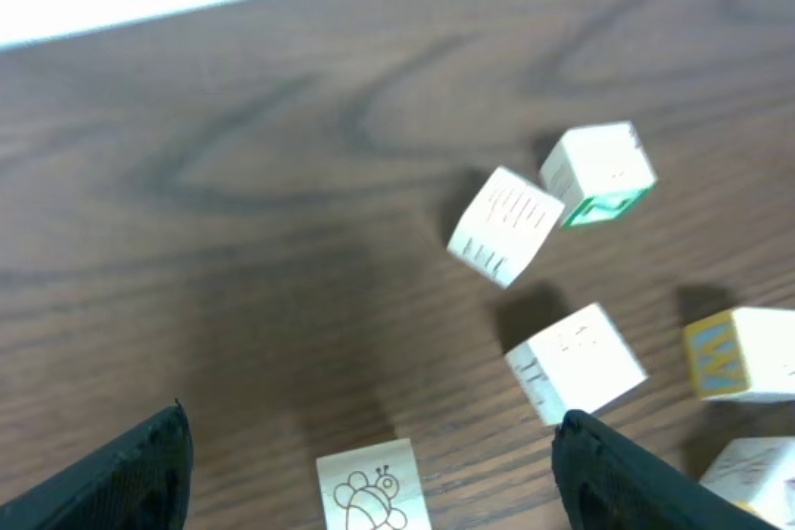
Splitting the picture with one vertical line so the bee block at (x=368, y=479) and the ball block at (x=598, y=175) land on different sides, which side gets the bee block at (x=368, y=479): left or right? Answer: left
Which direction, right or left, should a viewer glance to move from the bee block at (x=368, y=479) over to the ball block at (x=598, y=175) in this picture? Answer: right
